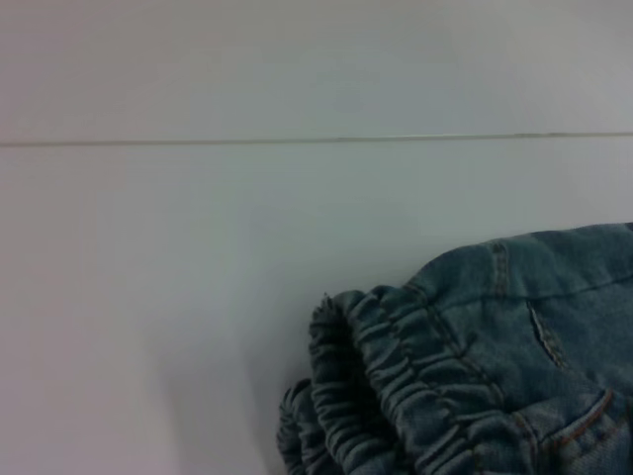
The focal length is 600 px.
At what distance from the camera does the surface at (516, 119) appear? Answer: 44.6 centimetres
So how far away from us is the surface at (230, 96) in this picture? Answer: 37.9 centimetres
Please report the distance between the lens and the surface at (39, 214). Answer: 27.8 centimetres
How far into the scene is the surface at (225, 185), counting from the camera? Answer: 31.7 centimetres
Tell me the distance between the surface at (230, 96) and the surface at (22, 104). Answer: 11.8 centimetres
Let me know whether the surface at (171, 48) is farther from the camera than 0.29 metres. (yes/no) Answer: yes
